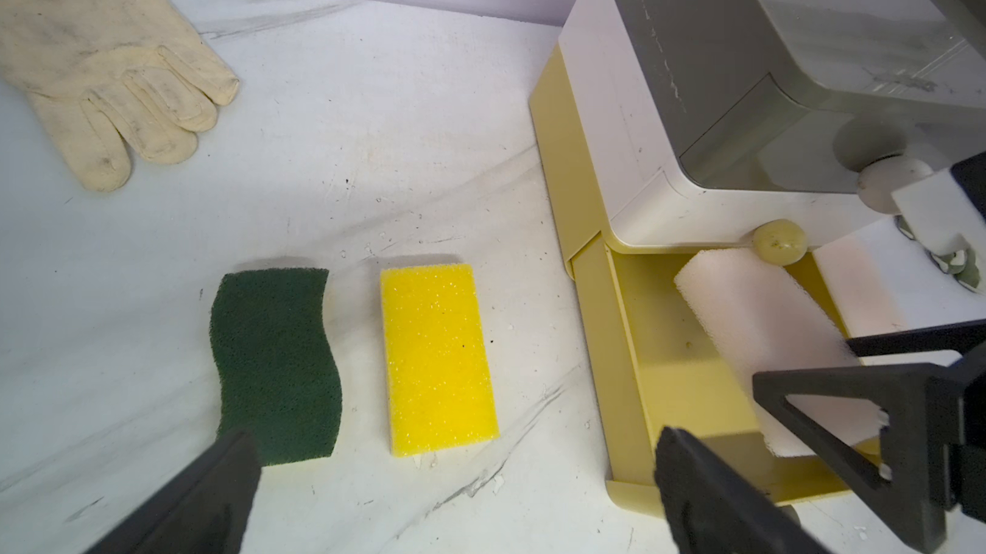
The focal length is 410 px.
(1) Sideways adjustment for the yellow sponge near <436, 360>?
Solution: 0.7 inches left
(2) Is the gripper going to be short of the yellow sponge near <436, 360> even after moving 3 inches in the direction it points?
Solution: yes
